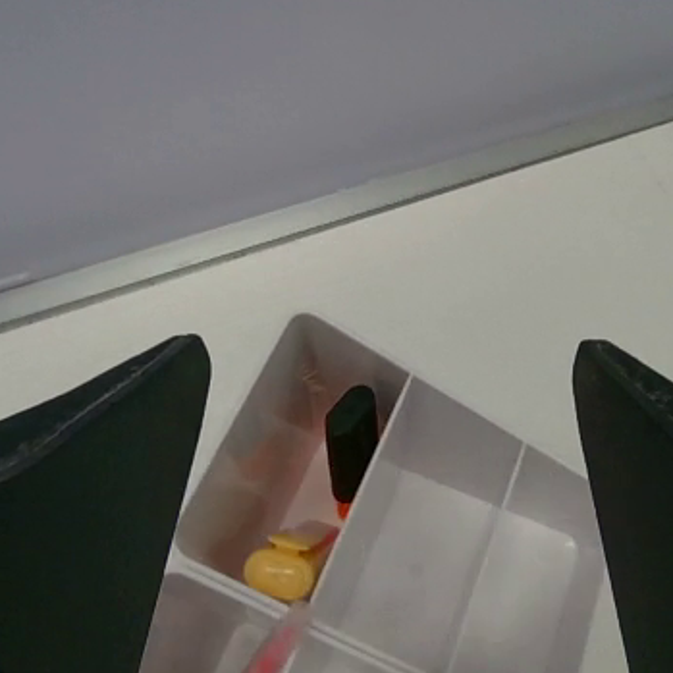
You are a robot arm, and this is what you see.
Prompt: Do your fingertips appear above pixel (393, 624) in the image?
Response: yes

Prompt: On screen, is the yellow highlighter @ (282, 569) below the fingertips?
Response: yes

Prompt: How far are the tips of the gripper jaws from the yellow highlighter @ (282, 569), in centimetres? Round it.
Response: 14

